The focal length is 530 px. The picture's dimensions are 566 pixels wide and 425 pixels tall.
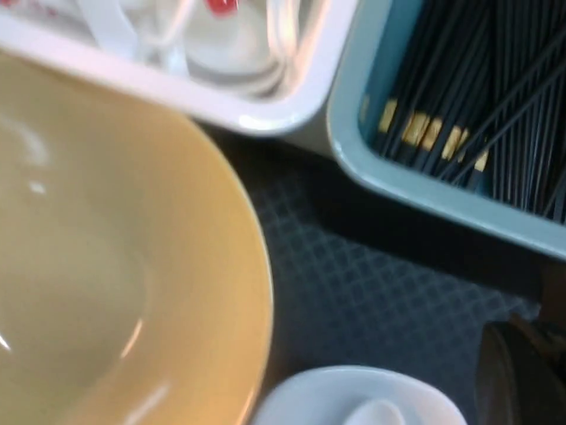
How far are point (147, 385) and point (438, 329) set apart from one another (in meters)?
0.174

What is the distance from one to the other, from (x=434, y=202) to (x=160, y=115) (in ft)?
0.437

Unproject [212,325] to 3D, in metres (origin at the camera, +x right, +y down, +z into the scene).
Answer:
(-0.037, 0.059, 0.283)

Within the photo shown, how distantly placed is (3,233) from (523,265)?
305 mm

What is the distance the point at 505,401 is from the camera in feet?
0.272

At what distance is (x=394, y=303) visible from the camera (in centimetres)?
32.6

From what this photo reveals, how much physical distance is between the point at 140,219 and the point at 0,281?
87 millimetres

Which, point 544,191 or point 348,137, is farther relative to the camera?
point 544,191

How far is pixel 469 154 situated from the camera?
330mm

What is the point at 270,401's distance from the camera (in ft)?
1.009

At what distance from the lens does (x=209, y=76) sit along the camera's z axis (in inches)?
11.98

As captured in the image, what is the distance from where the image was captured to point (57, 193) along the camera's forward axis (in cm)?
29.8

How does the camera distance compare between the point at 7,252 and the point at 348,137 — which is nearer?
the point at 348,137

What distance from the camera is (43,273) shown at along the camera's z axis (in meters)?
0.313

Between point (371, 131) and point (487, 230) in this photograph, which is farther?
point (371, 131)

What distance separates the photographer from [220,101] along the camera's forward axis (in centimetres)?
24.7

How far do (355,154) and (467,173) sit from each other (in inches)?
4.61

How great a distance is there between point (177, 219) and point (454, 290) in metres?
0.173

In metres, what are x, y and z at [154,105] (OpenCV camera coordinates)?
(-0.058, -0.049, 0.251)

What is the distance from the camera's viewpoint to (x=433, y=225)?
33.0cm

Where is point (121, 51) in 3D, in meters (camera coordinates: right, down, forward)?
(-0.081, -0.082, 0.282)
